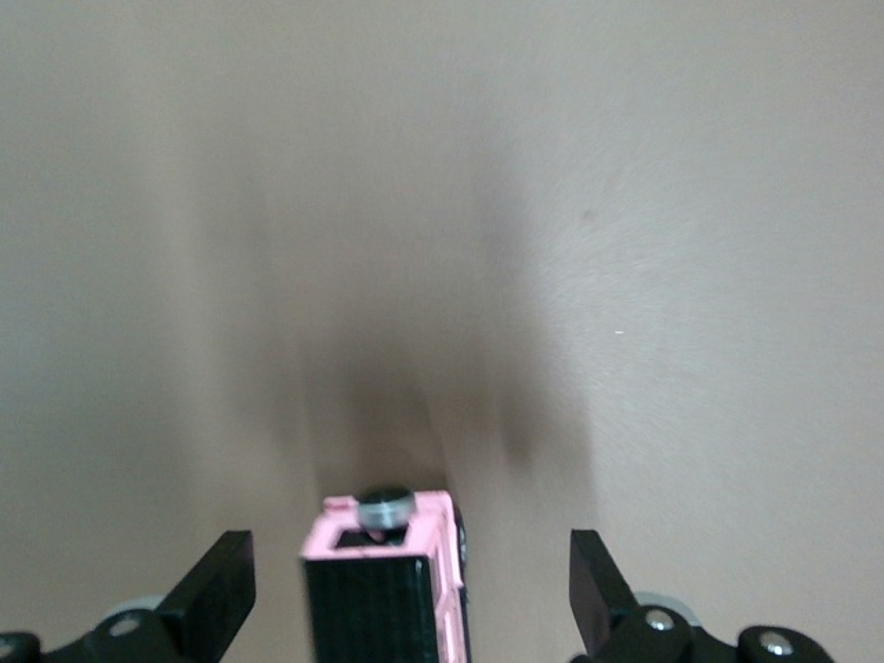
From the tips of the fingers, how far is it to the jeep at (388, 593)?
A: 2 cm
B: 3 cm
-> A: 2 cm
